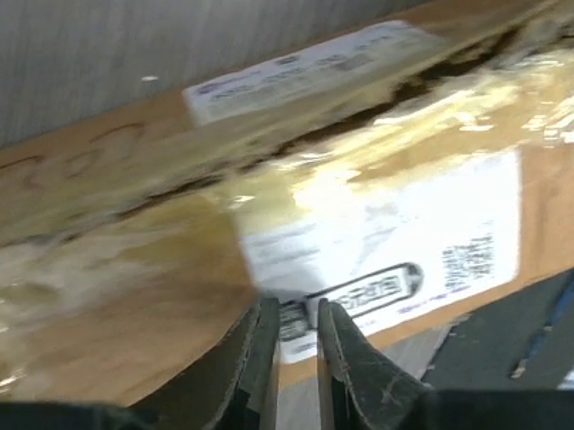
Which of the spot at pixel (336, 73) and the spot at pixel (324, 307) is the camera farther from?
the spot at pixel (336, 73)
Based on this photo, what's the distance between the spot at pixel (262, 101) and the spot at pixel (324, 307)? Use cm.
5.7 cm
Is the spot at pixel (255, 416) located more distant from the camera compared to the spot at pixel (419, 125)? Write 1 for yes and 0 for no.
0
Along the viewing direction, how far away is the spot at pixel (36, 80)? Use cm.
17.4 cm
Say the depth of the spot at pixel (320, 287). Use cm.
14.7 cm
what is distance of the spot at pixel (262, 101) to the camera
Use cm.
14.9 cm
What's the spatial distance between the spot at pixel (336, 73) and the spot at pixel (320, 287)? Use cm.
5.8 cm
